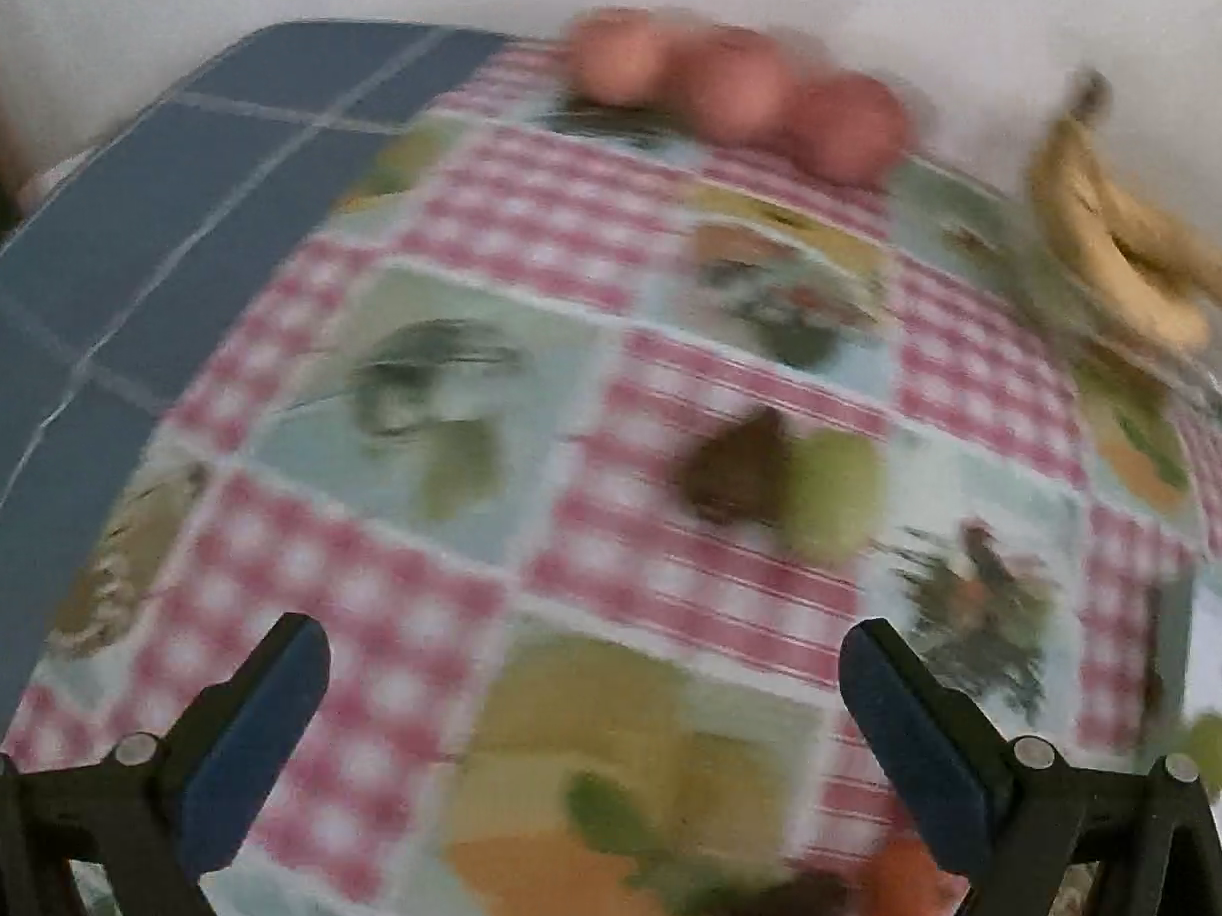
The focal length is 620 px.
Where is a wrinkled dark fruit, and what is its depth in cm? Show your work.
Pixel: (737, 473)
Edge pixels: (733, 423), (733, 523)
Span in pixels = 523 - 423 = 100 px
Actual span: about 3.5 cm
Depth = focal length * actual span / span in pixels = 620 * 3.5 / 100 = 21.7 cm
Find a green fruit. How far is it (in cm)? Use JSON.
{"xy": [837, 468], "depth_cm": 20.0}
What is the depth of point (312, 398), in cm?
24.2
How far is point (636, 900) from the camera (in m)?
0.157
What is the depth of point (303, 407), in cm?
23.9
